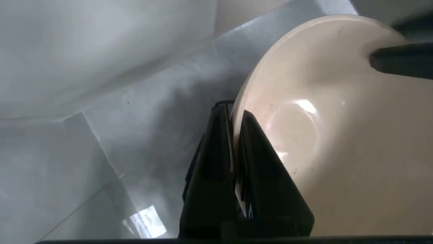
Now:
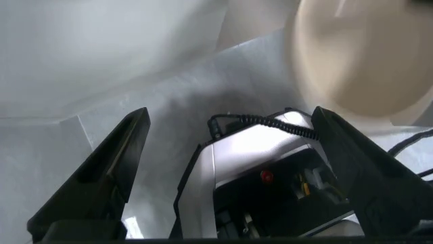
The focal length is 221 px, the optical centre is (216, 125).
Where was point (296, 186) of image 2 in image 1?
hidden
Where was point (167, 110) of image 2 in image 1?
[171, 101]
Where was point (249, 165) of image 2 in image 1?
hidden
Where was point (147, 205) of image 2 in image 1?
[159, 196]
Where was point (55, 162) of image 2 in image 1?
[62, 160]
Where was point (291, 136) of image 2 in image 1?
hidden
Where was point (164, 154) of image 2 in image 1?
[172, 145]
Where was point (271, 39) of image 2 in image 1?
[276, 17]
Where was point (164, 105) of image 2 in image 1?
[168, 95]
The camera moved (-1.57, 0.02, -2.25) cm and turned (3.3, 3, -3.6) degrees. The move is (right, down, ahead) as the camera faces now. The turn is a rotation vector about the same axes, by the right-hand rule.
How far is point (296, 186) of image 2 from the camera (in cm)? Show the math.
In image 1: hidden, so can't triangulate
Depth by eye ≈ 56.4 cm
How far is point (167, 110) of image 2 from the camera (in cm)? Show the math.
In image 1: (171, 101)
Lens distortion: small
With the camera's turn undone = (171, 101) rotated by (-3.3, -3, 3.6) degrees = (160, 110)
Parallax in x = 160 − 167 = -7 px, too small to triangulate
Depth by eye ≈ 70.8 cm
